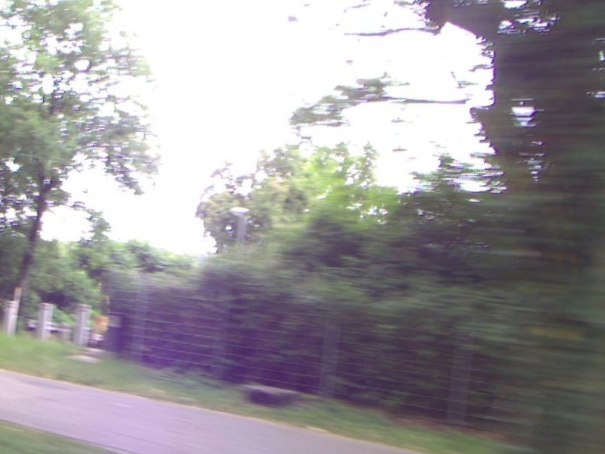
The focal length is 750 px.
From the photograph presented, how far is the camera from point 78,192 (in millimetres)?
31978

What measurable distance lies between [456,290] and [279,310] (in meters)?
3.56

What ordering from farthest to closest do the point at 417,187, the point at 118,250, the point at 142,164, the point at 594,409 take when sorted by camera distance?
the point at 118,250 → the point at 142,164 → the point at 417,187 → the point at 594,409

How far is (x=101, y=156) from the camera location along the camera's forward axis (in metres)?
28.0

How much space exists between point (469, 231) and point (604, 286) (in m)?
12.2

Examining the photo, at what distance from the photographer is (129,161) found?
28.5 meters

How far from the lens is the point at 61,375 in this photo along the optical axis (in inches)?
557

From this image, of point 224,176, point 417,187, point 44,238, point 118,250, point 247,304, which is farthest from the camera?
point 224,176

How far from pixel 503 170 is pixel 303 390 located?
11.2 meters

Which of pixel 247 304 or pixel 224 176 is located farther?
pixel 224 176

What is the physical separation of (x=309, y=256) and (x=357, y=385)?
143 inches

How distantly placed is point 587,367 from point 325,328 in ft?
33.9

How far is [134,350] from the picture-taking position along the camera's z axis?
17.8m

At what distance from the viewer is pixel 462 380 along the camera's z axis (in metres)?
14.5

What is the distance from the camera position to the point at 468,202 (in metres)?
16.8

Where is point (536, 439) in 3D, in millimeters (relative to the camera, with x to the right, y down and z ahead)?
(1598, 1433, 5488)

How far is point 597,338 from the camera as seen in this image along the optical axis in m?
5.40

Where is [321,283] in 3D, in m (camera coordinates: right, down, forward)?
(0.36, 1.13, 15.88)

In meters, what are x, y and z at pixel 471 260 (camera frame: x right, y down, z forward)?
(3.58, 0.75, 17.37)

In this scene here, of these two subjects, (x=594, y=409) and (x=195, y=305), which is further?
(x=195, y=305)

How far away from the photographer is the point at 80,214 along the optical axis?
30.9 meters

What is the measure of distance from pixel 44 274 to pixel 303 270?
50.0 ft
